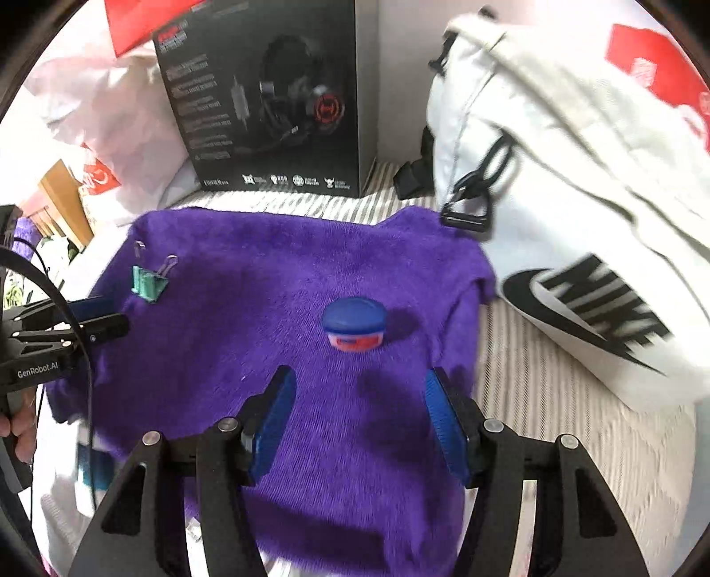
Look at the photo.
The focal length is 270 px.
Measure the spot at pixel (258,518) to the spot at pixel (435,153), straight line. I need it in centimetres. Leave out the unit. 26.4
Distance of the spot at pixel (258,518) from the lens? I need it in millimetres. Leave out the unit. 114
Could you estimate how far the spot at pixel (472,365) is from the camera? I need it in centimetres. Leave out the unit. 13.4
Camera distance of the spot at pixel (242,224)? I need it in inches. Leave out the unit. 8.1
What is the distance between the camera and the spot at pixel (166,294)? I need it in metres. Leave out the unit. 0.203
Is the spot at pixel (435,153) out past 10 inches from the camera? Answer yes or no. No
